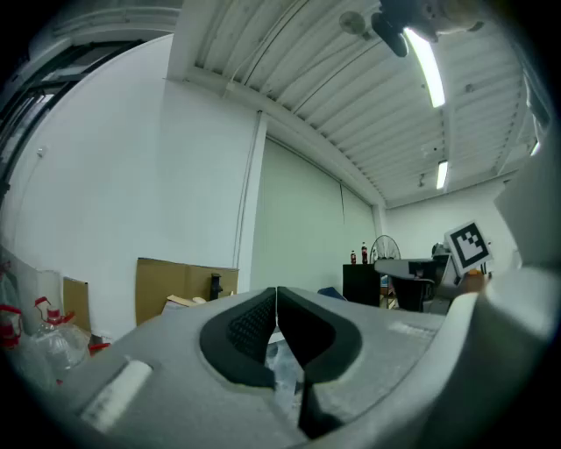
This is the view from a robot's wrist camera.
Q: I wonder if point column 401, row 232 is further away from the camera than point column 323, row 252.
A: yes
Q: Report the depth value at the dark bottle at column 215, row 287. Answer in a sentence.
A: From where the picture was taken, the dark bottle at column 215, row 287 is about 63cm away.
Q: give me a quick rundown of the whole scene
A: Fisheye view inside a high white room with a corrugated ceiling and bright strip lights. Black gripper fingers sit in the foreground over a grey surface, with cardboard and clear plastic containers with red parts to the left. Toward the back right there's a black cabinet and a black-and-white square marker on a white panel.
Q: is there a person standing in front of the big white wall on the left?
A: No, nobody's there.
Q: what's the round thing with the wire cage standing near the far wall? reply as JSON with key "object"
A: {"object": "fan"}
